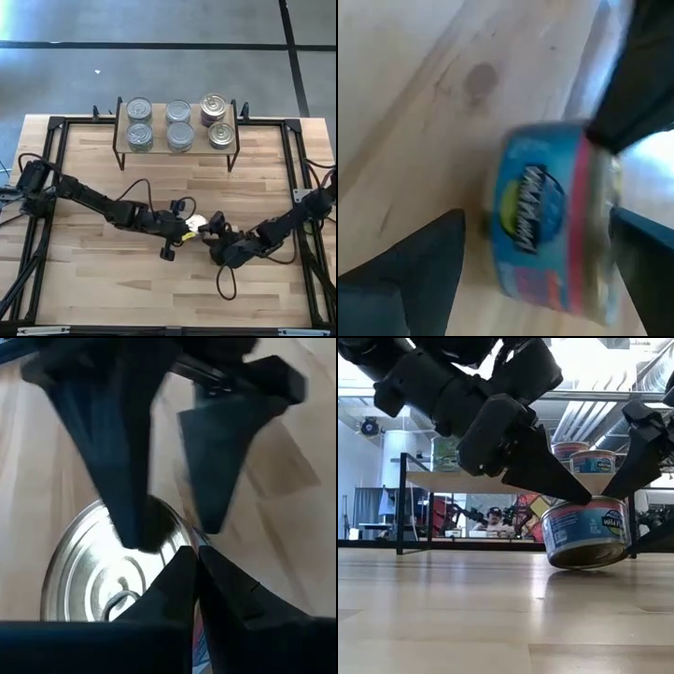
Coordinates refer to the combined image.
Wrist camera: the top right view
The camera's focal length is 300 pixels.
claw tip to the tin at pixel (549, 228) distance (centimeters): 0.8
